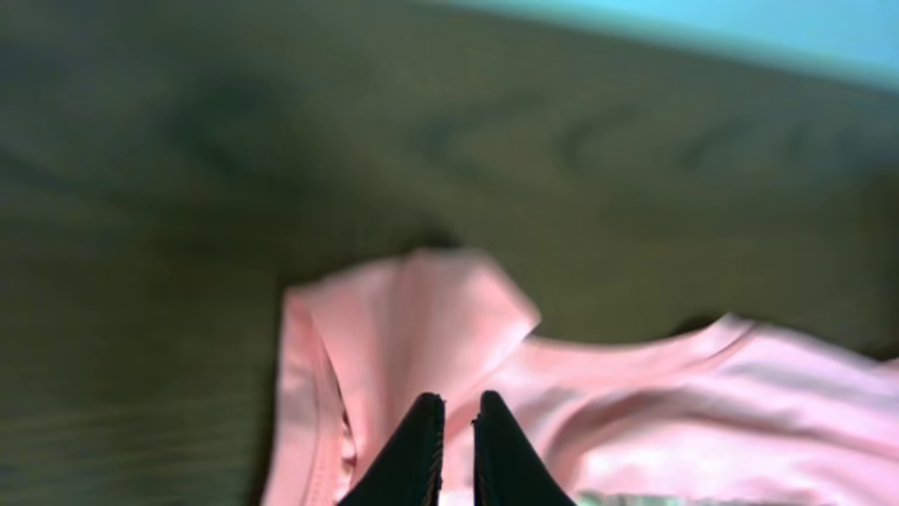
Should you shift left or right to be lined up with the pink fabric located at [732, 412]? The side of the gripper that the pink fabric located at [732, 412] is on is the right.
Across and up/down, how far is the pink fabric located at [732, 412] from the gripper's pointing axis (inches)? In gripper coordinates, pointing the fingers straight at the pink fabric located at [732, 412] calls for a shift of 6.8 in right and 5.5 in down.
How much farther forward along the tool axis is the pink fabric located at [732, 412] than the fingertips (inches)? The pink fabric located at [732, 412] lies ahead of the gripper tips, along the gripper axis, by 5.4 in.
